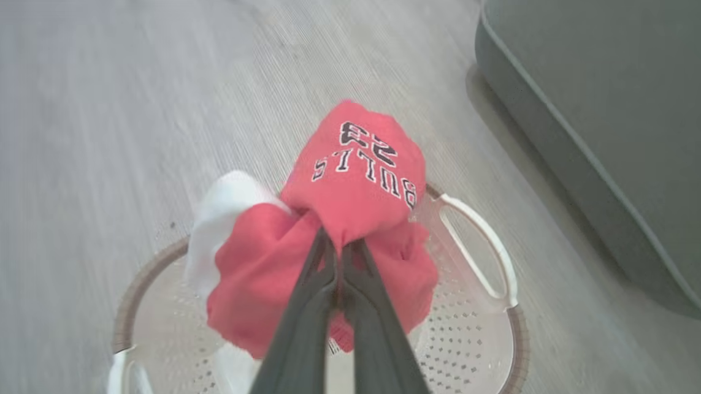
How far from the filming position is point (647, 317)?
18.87 inches

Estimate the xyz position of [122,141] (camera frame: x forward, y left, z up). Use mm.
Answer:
(421, 330, 81)

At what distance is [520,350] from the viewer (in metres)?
0.24

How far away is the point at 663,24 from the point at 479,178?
11.57 inches

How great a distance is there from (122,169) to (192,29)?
0.989ft

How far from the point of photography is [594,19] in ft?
1.11

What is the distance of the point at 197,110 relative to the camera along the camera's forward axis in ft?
1.53

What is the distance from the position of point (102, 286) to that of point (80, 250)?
5.5cm

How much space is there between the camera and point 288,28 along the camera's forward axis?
1.922ft

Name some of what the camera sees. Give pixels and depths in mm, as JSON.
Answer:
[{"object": "cream perforated basket", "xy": [479, 347], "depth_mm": 273}, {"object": "pale wood-look floor", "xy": [111, 108], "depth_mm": 439}, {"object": "grey-green seat", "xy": [632, 108], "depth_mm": 335}]

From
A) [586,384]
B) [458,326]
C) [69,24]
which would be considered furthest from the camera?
[69,24]

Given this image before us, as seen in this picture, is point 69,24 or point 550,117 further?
point 69,24

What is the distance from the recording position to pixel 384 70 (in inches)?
23.23

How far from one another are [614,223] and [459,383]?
31.5cm

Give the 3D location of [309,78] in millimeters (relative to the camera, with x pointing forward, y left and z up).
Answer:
(542, 76, 217)

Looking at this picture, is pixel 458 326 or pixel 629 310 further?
pixel 629 310

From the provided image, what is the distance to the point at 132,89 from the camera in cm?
46.0

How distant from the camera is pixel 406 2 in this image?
706mm
